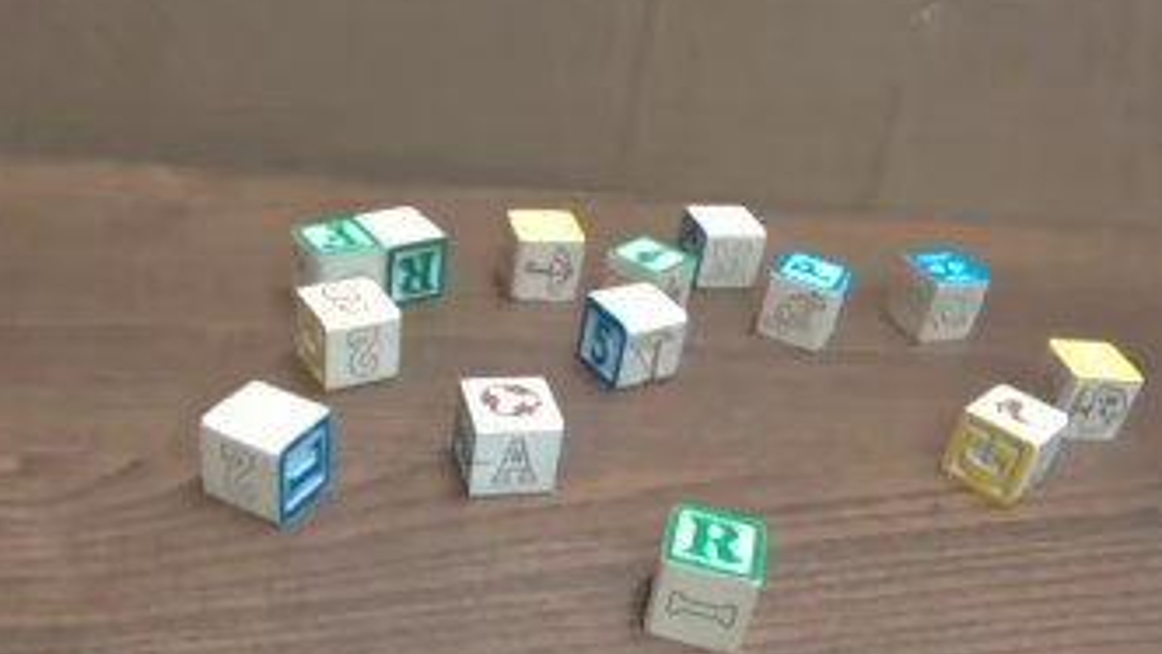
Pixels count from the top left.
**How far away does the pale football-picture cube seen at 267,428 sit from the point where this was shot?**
0.36 metres.

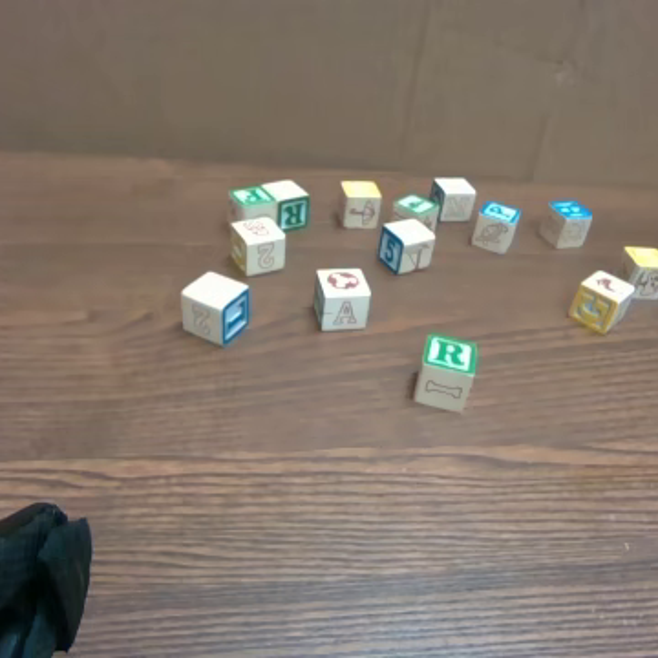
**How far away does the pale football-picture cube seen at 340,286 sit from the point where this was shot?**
0.38 metres.

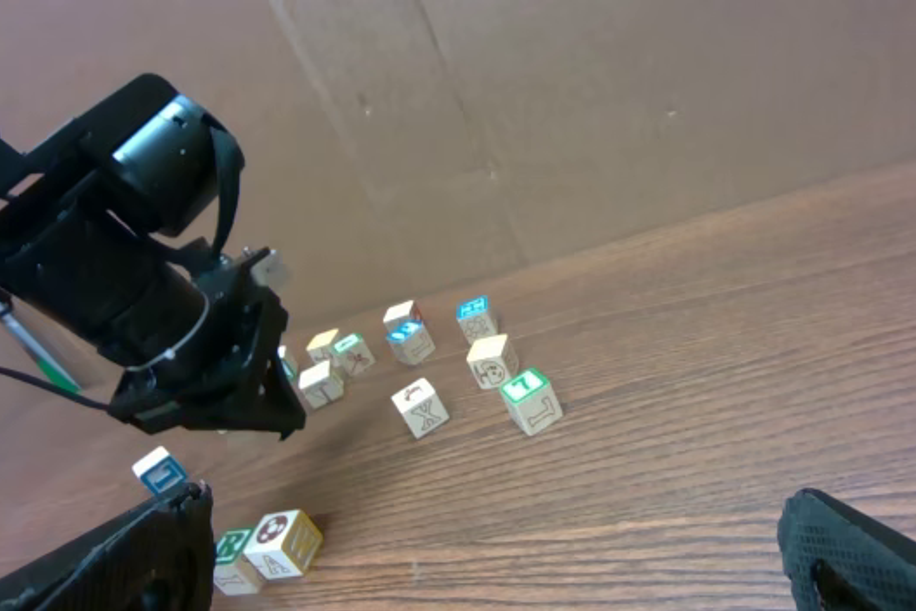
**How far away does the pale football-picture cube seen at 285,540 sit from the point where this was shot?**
0.35 metres.

